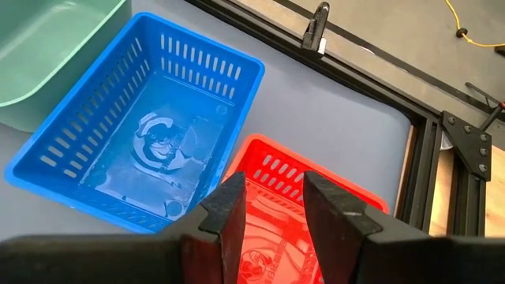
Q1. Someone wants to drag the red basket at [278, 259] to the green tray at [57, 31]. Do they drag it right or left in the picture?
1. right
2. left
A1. 2

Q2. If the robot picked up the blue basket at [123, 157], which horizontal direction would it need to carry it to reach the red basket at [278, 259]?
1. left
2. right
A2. 2

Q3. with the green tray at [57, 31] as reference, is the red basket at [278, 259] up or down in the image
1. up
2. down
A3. 2

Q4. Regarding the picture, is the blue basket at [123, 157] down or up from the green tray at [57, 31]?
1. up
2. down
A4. 2

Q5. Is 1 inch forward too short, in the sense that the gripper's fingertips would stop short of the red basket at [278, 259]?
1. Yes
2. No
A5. 1

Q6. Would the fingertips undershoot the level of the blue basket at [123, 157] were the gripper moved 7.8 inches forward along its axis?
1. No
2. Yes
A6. 1

